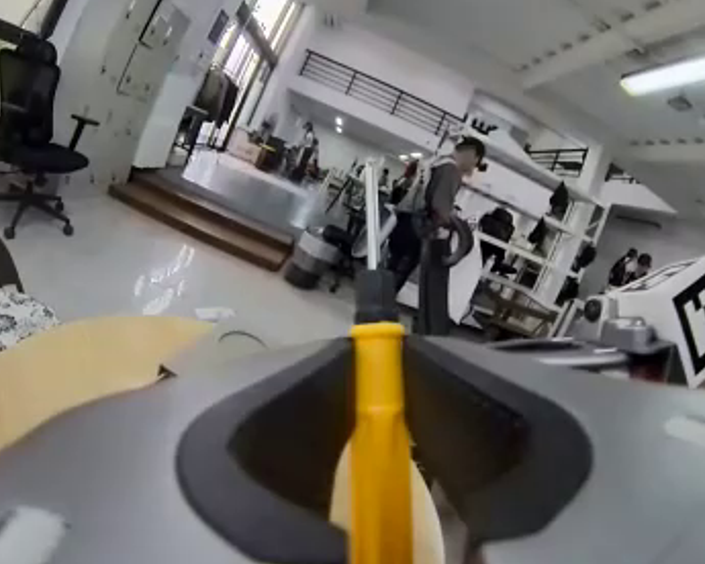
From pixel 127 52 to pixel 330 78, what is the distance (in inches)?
125.75

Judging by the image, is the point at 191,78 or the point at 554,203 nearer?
the point at 554,203

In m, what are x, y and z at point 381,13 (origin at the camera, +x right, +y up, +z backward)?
(0.288, 2.751, -2.386)

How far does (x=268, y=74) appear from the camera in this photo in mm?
4330

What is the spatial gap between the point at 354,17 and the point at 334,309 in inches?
119.62

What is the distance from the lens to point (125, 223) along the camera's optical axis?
2.166 metres

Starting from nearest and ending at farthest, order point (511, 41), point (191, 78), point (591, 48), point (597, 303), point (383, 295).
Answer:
point (383, 295), point (597, 303), point (591, 48), point (511, 41), point (191, 78)

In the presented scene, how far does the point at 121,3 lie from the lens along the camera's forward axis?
1.314m

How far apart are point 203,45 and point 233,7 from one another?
80.4cm

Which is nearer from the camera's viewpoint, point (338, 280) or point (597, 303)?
point (597, 303)

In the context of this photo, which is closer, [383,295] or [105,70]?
[383,295]

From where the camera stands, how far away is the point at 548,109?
8.891 feet

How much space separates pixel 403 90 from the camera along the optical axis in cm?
413.0

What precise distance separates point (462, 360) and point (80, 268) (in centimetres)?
209.9

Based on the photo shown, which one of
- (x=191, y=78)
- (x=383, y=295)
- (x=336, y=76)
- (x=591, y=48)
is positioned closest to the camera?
(x=383, y=295)

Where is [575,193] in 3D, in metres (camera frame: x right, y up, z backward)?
(2.221, 0.763, -2.559)

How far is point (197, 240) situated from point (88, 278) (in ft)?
3.934

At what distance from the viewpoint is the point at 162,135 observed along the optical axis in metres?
2.785

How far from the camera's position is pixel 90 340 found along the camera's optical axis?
1.310ft

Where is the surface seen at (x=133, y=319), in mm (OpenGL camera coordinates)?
(-368, -82, -482)

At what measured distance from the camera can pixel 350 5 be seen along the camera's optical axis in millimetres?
2327

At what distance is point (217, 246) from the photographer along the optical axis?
263.5 cm

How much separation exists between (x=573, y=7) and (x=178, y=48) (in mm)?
3522
